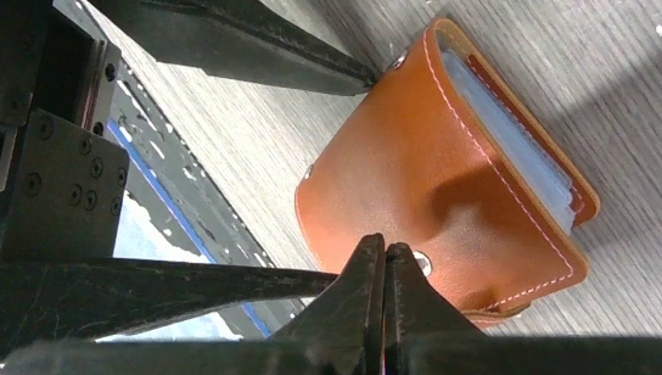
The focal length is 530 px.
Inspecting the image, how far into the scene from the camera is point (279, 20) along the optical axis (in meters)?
0.153

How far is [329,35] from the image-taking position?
183mm

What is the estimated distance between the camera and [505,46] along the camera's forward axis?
13.9 cm

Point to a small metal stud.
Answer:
[424,264]

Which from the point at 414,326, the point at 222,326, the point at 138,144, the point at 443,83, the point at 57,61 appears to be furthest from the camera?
the point at 222,326

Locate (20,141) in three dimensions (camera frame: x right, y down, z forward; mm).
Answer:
(-74, -11, 136)

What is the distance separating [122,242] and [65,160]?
1.037ft

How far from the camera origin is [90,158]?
16.3 centimetres

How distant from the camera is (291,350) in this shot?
0.119 ft

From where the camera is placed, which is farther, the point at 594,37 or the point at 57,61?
the point at 57,61

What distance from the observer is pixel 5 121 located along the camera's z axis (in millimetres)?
128

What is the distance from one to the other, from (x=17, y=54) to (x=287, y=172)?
4.96 inches

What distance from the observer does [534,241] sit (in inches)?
5.15

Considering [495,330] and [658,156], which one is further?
[495,330]

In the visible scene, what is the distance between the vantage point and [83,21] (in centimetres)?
30.1

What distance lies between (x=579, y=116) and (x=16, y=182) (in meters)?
0.142

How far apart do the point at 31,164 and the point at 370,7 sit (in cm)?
10.3

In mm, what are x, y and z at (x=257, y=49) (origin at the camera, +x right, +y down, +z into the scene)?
(-21, -40, 157)
